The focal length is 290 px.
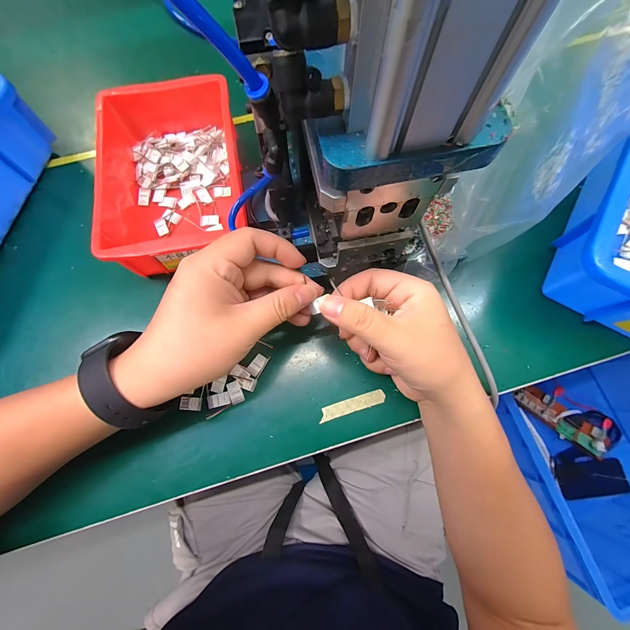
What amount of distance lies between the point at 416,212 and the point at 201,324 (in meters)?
0.16

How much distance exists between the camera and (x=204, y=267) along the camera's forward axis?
17.8 centimetres

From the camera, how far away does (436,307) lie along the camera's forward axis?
0.21m

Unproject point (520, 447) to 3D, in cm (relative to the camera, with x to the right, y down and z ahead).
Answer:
(39.4, 25.4, 54.8)

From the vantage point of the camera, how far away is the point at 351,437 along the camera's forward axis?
0.26 meters

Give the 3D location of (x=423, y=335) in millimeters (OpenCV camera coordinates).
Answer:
(76, 14, 198)

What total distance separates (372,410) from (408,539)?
0.26 meters

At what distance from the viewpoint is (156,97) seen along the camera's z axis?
0.32m

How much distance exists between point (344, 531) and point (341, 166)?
1.470 feet

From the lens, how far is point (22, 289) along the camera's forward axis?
0.963 ft

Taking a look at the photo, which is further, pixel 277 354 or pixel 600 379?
pixel 600 379

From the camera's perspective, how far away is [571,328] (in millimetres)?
281

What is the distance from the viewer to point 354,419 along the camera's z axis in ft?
0.86

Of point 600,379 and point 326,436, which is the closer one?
point 326,436

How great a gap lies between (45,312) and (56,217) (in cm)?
11.5

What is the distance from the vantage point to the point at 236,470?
0.832 ft

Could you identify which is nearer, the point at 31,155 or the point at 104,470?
the point at 104,470

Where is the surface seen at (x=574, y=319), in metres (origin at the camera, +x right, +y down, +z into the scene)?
(0.257, 0.005, 0.283)

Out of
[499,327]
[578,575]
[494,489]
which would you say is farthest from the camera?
[578,575]

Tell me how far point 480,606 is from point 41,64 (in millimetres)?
821

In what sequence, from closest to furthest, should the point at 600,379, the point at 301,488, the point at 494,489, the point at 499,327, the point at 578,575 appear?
the point at 494,489 < the point at 499,327 < the point at 301,488 < the point at 578,575 < the point at 600,379

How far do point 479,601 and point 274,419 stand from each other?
0.24 meters

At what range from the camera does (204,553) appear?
390 millimetres
